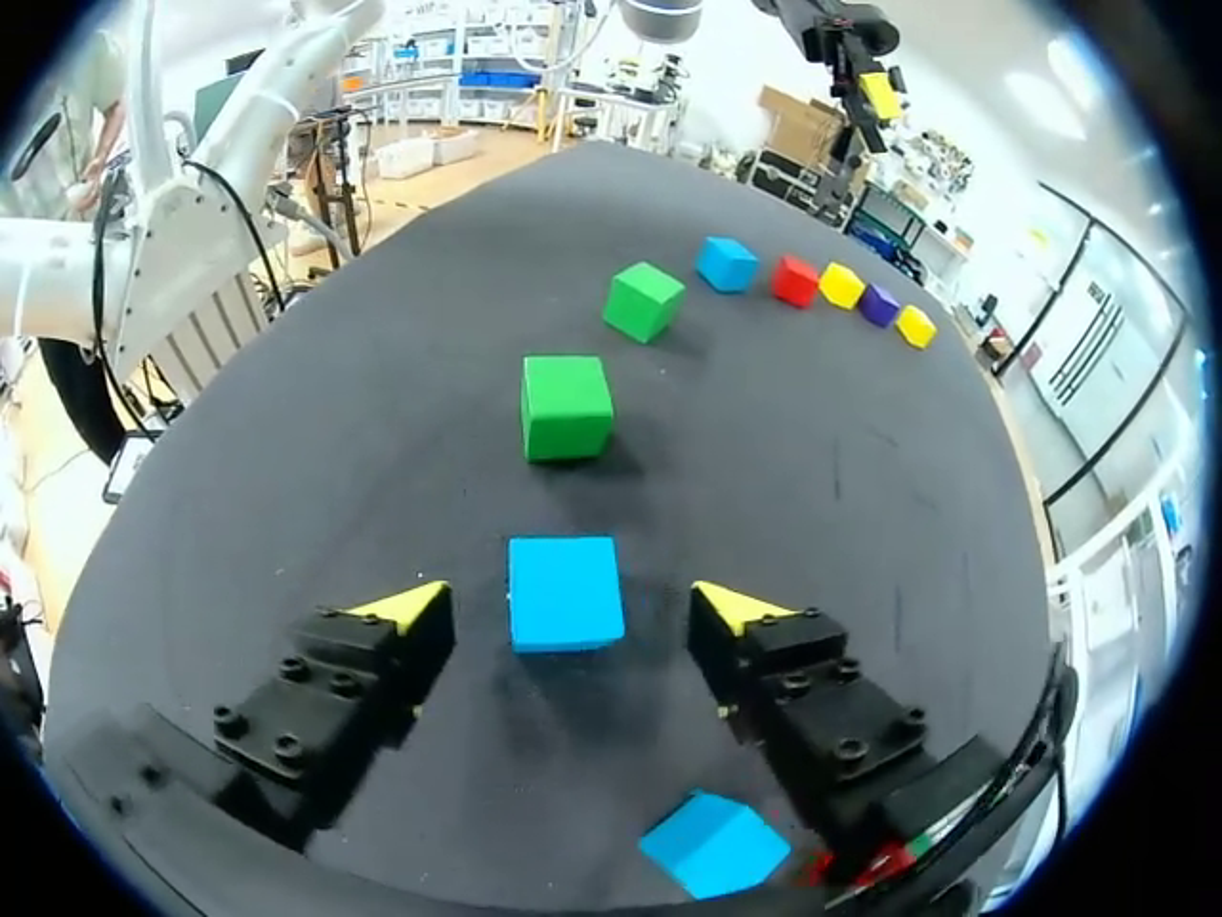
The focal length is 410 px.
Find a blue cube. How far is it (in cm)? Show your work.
Pixel: (564, 591)
Opposite edges: (509, 596), (620, 591)
Apparent span = √((620 - 509)² + (596 - 591)²) = 111 px
Actual span ≈ 3.0 cm
Distance = focal length · actual span / apparent span = 410 · 3.0 / 111 = 11.1 cm
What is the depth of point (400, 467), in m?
0.149
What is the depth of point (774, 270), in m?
0.320
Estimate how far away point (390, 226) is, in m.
1.697
